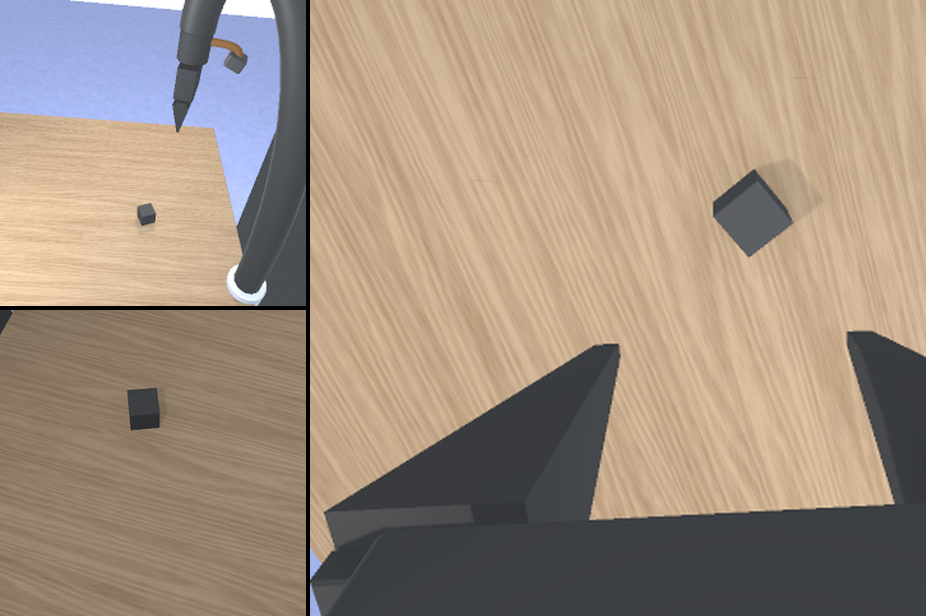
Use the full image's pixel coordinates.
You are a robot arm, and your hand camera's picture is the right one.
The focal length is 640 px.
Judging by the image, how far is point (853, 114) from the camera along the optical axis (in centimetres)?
42.9

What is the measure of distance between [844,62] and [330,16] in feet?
1.150

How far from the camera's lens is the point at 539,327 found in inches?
20.96

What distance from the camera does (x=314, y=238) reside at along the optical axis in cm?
52.6

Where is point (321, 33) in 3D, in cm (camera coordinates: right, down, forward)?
(-19.7, -18.7, 46.3)

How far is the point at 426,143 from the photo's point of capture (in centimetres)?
48.4

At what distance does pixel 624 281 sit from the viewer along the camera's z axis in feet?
1.661

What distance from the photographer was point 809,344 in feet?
1.662

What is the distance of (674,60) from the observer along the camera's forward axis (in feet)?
1.421

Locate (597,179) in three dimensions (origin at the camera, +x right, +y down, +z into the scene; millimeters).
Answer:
(-14, -95, 476)

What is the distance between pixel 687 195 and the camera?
0.471 m

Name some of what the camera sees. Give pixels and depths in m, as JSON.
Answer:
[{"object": "cube", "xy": [752, 213], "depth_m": 0.429}]
